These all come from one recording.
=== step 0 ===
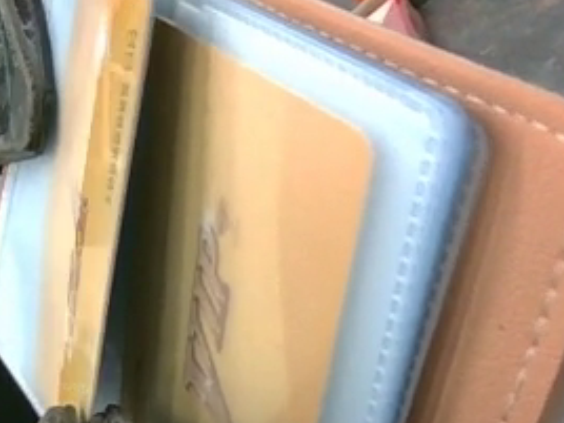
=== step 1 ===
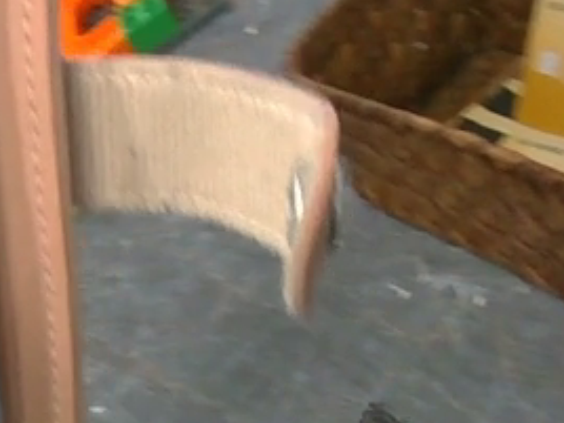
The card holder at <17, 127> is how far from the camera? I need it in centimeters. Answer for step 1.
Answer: 12.1
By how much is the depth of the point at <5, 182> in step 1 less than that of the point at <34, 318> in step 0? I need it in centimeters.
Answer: 5.8
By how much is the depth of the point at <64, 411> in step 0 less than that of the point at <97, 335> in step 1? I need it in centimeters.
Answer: 32.2
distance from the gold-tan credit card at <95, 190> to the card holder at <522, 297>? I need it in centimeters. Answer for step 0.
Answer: 6.8
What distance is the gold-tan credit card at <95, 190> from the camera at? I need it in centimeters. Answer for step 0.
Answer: 13.8
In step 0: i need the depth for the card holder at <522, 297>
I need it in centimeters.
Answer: 9.4
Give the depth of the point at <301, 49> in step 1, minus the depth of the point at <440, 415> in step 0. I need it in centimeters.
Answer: 28.4
